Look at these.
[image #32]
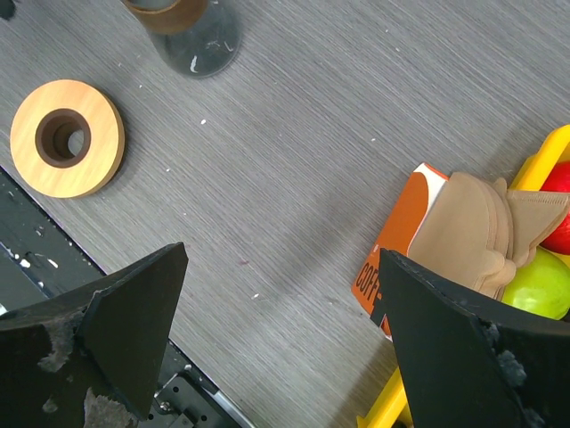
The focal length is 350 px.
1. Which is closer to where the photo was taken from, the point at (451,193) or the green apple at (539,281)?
The green apple at (539,281).
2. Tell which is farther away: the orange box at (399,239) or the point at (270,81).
The point at (270,81).
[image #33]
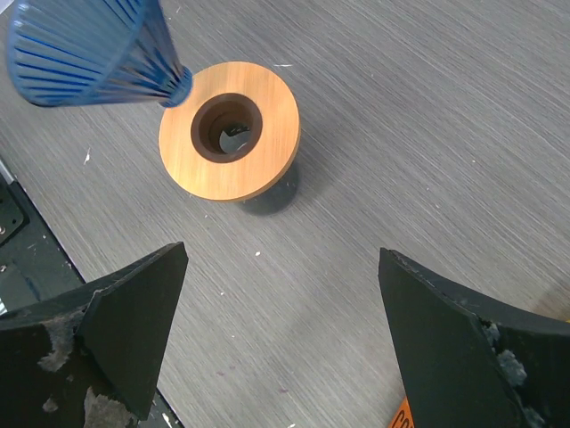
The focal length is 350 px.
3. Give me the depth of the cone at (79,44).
17 centimetres.
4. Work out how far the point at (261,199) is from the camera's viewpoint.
42 centimetres.
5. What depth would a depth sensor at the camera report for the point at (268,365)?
38 centimetres.
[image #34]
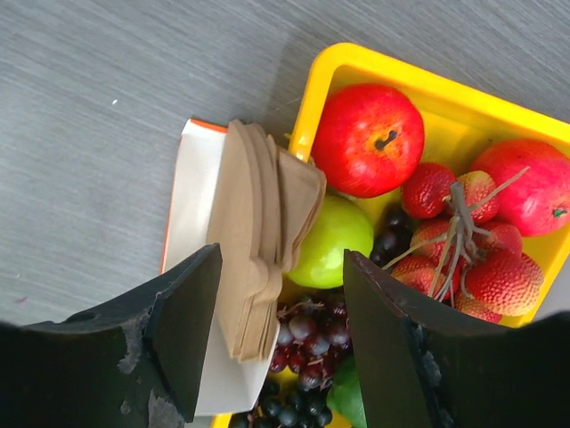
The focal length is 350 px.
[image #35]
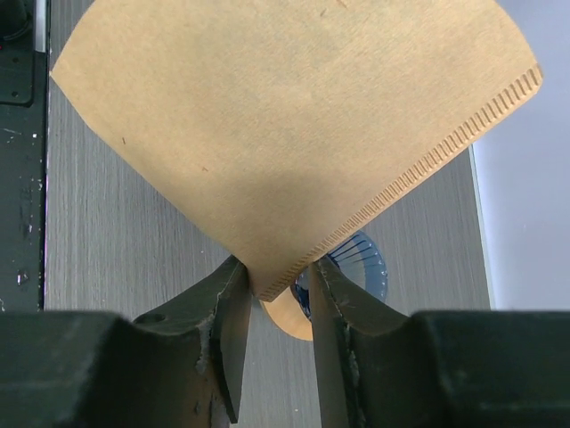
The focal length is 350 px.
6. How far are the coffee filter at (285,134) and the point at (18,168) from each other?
41 centimetres.
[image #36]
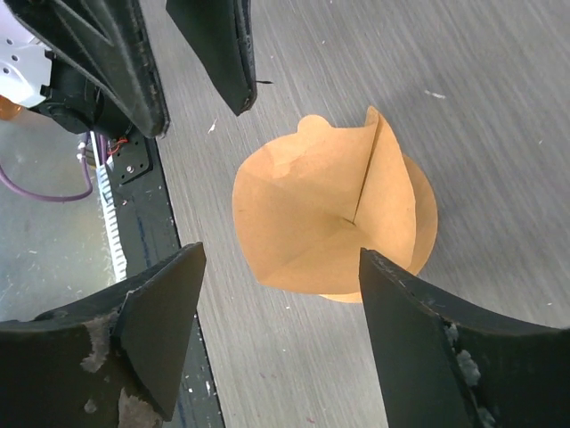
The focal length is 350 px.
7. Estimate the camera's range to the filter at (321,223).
24 centimetres.
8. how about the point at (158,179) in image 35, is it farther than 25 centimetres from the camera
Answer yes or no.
No.
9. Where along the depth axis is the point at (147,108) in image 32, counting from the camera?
37 centimetres.
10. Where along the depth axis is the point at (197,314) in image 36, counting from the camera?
47 centimetres.
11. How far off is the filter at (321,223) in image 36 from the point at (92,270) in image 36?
46 centimetres.
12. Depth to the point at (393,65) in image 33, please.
42 centimetres.
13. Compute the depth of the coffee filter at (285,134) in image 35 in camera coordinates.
10 centimetres.
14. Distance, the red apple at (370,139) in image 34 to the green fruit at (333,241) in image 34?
7 centimetres.
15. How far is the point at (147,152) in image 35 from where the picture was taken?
11 centimetres.
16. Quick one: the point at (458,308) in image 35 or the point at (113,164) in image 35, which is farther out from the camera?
The point at (458,308) in image 35.
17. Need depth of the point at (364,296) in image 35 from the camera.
9 centimetres.
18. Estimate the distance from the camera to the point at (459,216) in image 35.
65 centimetres.
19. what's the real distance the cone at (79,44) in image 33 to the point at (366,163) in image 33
30 centimetres.
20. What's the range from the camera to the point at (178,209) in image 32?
36 centimetres.
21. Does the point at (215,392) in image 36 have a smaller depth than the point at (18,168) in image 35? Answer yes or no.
No.
